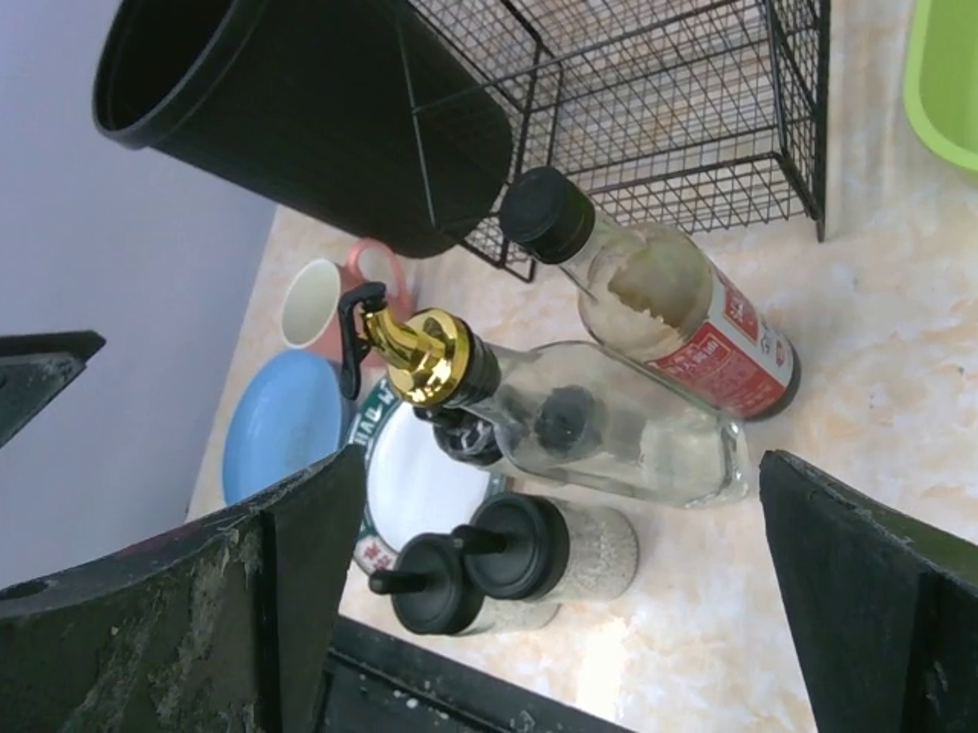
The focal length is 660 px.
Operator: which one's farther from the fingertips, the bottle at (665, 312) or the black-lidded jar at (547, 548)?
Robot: the black-lidded jar
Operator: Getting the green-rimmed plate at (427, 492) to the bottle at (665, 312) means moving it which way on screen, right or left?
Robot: right
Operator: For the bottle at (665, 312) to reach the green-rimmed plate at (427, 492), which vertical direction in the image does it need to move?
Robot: down
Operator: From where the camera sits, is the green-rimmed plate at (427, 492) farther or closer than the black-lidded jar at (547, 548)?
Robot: farther
